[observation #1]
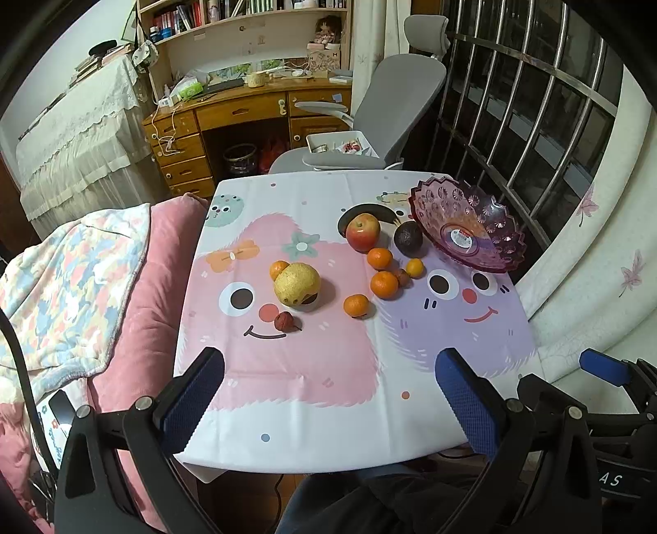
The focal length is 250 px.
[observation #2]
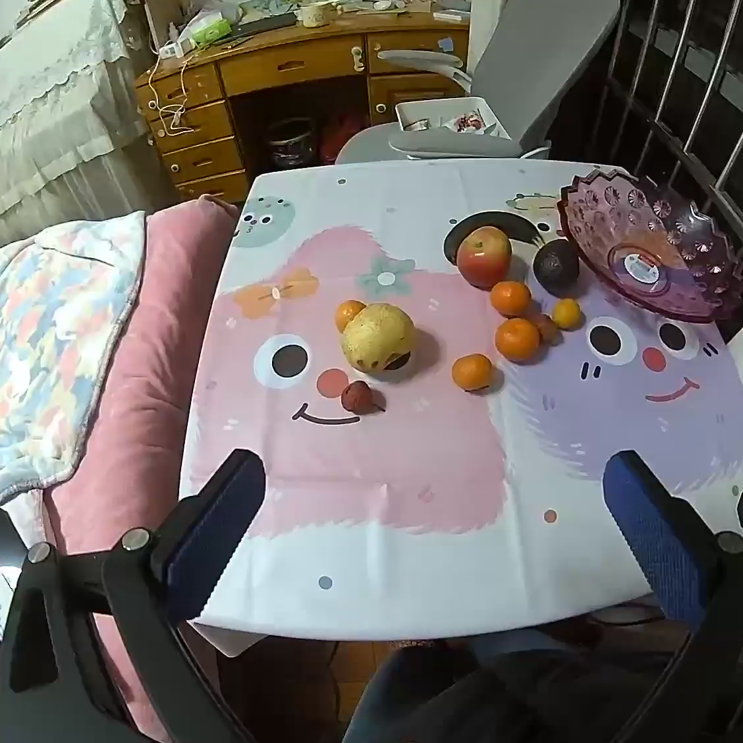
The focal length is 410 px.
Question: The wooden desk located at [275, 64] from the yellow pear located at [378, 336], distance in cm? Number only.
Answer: 117.5

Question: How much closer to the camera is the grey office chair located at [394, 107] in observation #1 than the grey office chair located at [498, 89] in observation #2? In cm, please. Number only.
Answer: 15.7

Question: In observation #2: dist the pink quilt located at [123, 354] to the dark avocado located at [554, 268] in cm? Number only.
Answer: 69.9

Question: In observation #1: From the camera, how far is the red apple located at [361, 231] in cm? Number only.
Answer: 44.0

